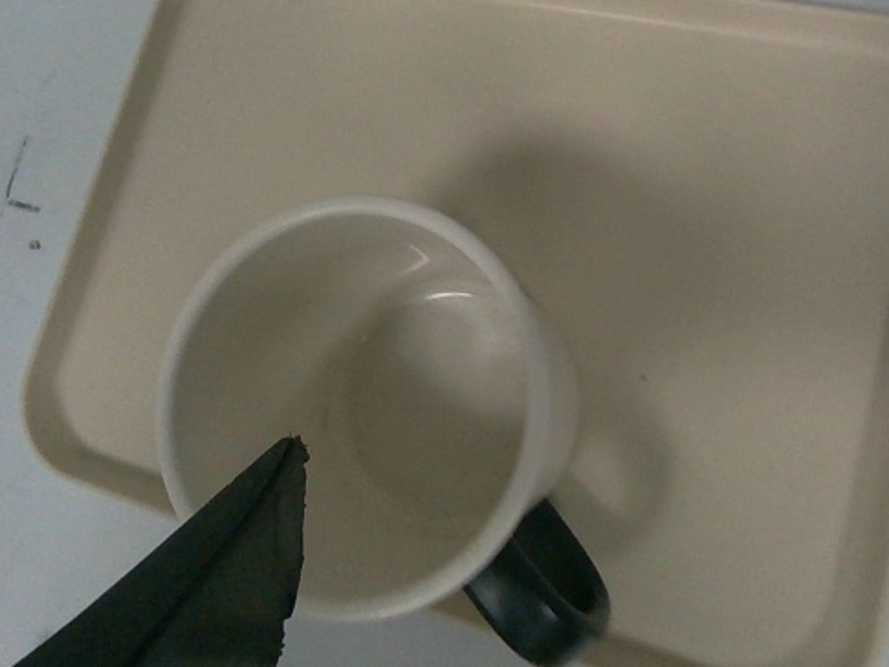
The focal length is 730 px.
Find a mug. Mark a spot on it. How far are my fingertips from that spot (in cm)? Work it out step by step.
Where the fingertips would meet: at (571, 442), depth ≈ 10.0 cm
Mug: at (360, 328), depth ≈ 25.0 cm
Forward = object depth − fingertip depth = 25.0 − 10.0 = 15.0 cm
Right of the fingertips ≈ -6.1 cm
Down from the fingertips ≈ -0.5 cm
Distance = √(forward² + right² + down²) = √(15.0² + (-6.1)² + (-0.5)²) = 16.2 cm
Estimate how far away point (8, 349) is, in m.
0.294
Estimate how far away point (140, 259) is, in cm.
28.9
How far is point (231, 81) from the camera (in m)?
0.300
